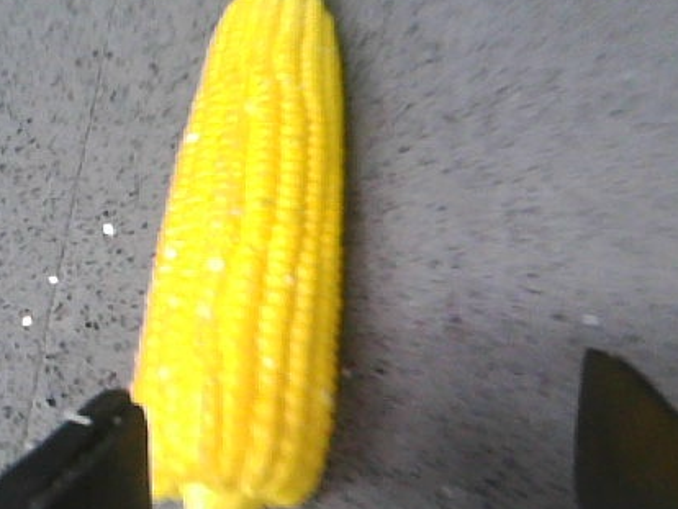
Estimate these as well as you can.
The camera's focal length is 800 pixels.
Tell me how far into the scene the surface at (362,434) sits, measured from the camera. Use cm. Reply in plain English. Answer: Estimated at 23.2 cm.
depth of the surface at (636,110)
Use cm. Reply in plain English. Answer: It's 26.6 cm away.
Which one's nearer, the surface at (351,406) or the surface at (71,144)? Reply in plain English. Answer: The surface at (351,406) is closer to the camera.
